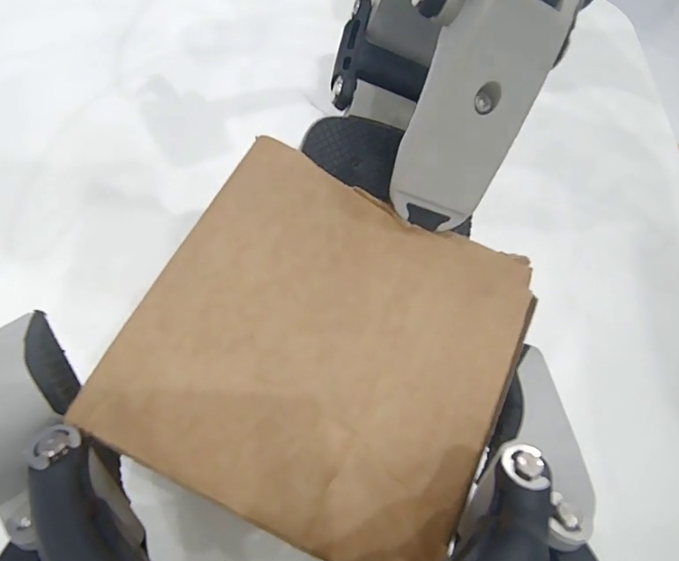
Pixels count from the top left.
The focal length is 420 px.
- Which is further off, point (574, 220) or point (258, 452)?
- Point (574, 220)
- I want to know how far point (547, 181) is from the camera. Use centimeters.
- 29.4 cm
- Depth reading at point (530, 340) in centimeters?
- 22.3 cm
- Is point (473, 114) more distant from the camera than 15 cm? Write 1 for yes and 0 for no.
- 0
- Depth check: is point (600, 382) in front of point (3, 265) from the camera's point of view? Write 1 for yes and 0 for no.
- 0
